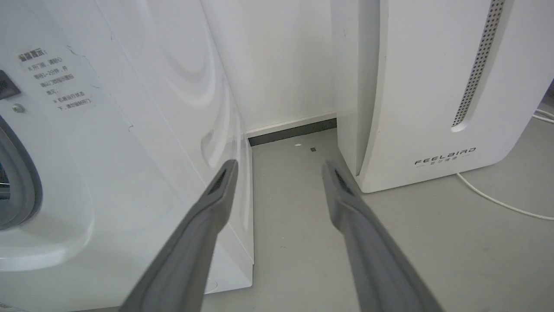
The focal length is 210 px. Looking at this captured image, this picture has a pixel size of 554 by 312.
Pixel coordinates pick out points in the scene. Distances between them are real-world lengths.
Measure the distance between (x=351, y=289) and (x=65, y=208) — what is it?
1.628ft

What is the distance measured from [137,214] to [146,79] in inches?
6.28

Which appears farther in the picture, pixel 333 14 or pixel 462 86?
pixel 333 14

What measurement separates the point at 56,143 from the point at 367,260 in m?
0.293

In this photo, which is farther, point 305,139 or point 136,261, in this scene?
point 305,139

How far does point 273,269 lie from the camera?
47.8cm

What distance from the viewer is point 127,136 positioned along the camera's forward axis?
189 millimetres

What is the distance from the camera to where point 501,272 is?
378mm

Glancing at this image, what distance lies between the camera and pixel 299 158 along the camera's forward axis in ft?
2.415

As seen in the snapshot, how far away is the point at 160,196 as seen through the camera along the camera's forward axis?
0.786 ft

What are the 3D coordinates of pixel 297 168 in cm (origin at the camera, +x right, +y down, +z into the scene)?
(7.1, 4.7, 70.5)

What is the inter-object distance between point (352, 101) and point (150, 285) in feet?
1.552

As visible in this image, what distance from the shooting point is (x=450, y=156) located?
1.605 ft

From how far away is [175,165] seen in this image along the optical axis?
0.790 feet

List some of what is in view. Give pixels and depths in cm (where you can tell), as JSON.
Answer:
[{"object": "white FEELBIRD appliance", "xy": [433, 87], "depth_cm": 36.1}, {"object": "white cable", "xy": [497, 199]}, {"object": "washing machine", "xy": [108, 152], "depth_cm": 19.7}]

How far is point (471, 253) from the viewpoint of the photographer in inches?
16.36

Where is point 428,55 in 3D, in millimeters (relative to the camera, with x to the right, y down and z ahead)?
(237, -154, 325)

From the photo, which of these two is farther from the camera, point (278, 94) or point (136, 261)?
point (278, 94)
